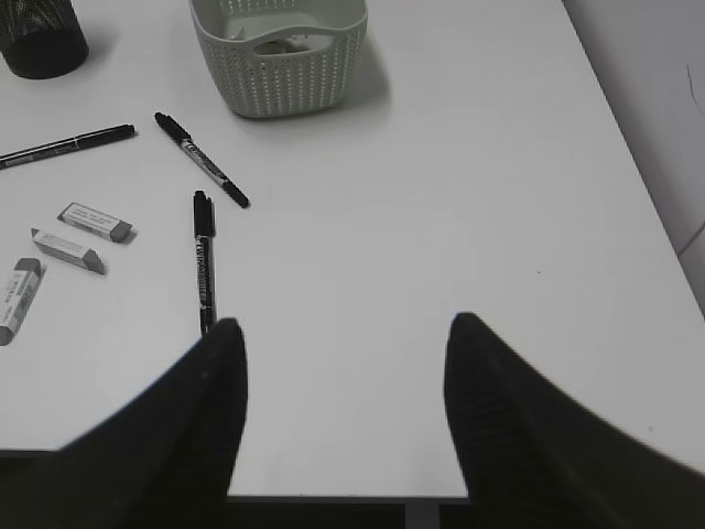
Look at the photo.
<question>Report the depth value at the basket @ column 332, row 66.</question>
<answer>475 millimetres</answer>
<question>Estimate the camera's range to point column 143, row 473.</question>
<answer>66 millimetres</answer>
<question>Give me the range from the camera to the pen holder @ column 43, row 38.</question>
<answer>518 millimetres</answer>
